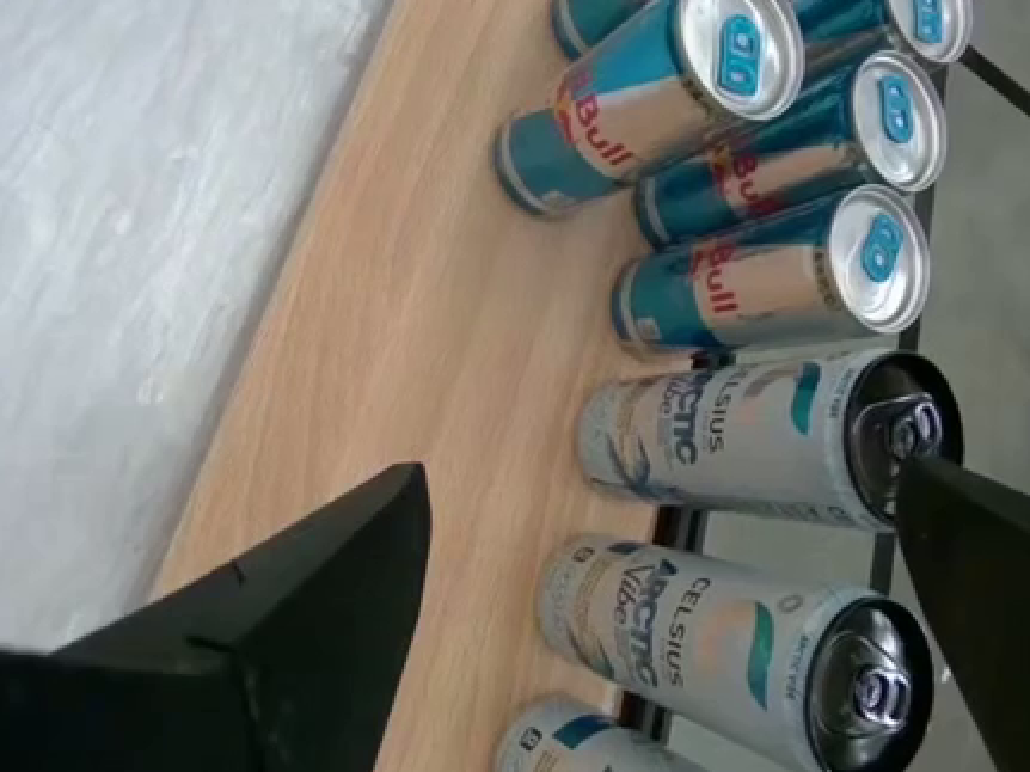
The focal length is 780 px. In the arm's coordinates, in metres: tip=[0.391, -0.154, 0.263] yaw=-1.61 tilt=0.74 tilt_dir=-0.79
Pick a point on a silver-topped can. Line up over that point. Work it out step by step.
Silver-topped can: pixel (813, 273)
Spot straight below the gripper: (280, 500)
Offset right in the image: about 0.137 m
Offset up in the image: about 0.077 m
Image right, in the arm's axes = (cos(yaw), sin(yaw)) = (cos(-1.61), sin(-1.61)) = (-0.039, -0.999)
Image up, in the arm's axes = (-sin(yaw), cos(yaw)) = (0.999, -0.039)
Move = offset right * image right + offset up * image up = 0.137 * (-0.039, -0.999) + 0.077 * (0.999, -0.039) = (0.072, -0.140) m
Goal = tip + move = (0.391, -0.154) + (0.072, -0.140) = (0.463, -0.294) m
Length of the move = sqrt(0.072^2 + (-0.140)^2) = 0.157 m
Already lined up (within 0.02 m)? 0.157 >= 0.02, so no
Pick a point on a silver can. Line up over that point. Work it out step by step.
Silver can: pixel (765, 438)
Spot straight below the gripper: (280, 500)
Offset right in the image: about 0.116 m
Offset up in the image: about 0.021 m
Image right, in the arm's axes = (cos(yaw), sin(yaw)) = (cos(-1.61), sin(-1.61)) = (-0.039, -0.999)
Image up, in the arm's axes = (-sin(yaw), cos(yaw)) = (0.999, -0.039)
Move = offset right * image right + offset up * image up = 0.116 * (-0.039, -0.999) + 0.021 * (0.999, -0.039) = (0.016, -0.117) m
Goal = tip + move = (0.391, -0.154) + (0.016, -0.117) = (0.407, -0.271) m
Length of the move = sqrt(0.016^2 + (-0.117)^2) = 0.118 m
Already lined up (within 0.02 m)? 0.118 >= 0.02, so no
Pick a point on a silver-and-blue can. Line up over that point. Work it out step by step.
Silver-and-blue can: pixel (856, 137)
Spot straight below the gripper: (280, 500)
Offset right in the image: about 0.152 m
Offset up in the image: about 0.128 m
Image right, in the arm's axes = (cos(yaw), sin(yaw)) = (cos(-1.61), sin(-1.61)) = (-0.039, -0.999)
Image up, in the arm's axes = (-sin(yaw), cos(yaw)) = (0.999, -0.039)
Move = offset right * image right + offset up * image up = 0.152 * (-0.039, -0.999) + 0.128 * (0.999, -0.039) = (0.122, -0.157) m
Goal = tip + move = (0.391, -0.154) + (0.122, -0.157) = (0.513, -0.311) m
Length of the move = sqrt(0.122^2 + (-0.157)^2) = 0.199 m
Already lined up (within 0.02 m)? 0.199 >= 0.02, so no
